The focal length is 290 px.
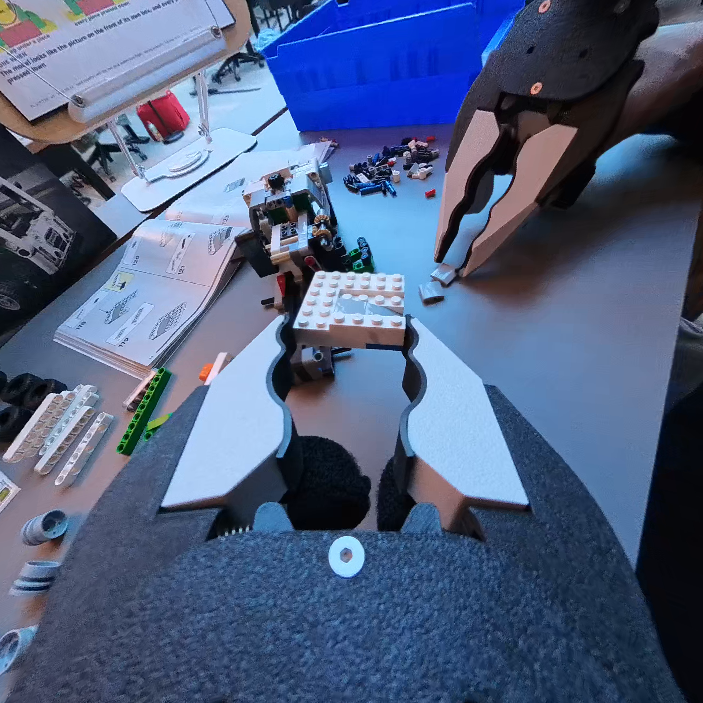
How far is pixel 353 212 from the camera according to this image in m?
0.321

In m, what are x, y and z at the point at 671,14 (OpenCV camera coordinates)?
(1.952, -2.054, 1.800)

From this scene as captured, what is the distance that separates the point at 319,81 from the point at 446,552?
1.740 ft

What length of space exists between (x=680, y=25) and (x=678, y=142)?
0.113 metres

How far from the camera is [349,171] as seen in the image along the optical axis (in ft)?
1.217

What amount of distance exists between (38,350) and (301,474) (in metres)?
0.407

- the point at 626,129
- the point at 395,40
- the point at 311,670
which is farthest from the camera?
the point at 395,40

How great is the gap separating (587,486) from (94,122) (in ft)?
1.896

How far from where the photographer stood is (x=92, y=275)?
38.5 centimetres

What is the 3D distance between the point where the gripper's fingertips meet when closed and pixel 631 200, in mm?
263

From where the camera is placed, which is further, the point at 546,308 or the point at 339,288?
the point at 546,308

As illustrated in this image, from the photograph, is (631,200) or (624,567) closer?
(624,567)

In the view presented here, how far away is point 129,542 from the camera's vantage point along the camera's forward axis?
55mm

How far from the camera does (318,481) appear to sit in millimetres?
89

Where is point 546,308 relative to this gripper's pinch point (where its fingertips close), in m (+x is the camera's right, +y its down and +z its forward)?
(0.134, -0.015, 0.051)

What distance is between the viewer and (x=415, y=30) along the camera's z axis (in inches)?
12.19

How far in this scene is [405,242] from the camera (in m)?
0.275

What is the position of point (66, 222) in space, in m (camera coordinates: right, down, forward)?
(-0.362, -0.164, 0.375)

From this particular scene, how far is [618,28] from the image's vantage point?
0.152 m

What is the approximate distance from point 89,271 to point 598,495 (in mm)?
558

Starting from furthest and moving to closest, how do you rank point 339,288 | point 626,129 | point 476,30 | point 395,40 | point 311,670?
point 395,40, point 476,30, point 626,129, point 339,288, point 311,670

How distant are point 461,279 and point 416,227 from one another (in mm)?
81

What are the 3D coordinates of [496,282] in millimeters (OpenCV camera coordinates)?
(111, -53, 226)

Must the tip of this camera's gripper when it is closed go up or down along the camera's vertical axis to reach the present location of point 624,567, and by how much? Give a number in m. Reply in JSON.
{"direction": "down", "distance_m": 0.052}

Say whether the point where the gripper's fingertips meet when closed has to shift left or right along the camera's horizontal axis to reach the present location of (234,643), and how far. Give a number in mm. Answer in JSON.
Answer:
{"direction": "left", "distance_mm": 16}

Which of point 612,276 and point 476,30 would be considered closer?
point 612,276

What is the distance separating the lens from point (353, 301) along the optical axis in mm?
141
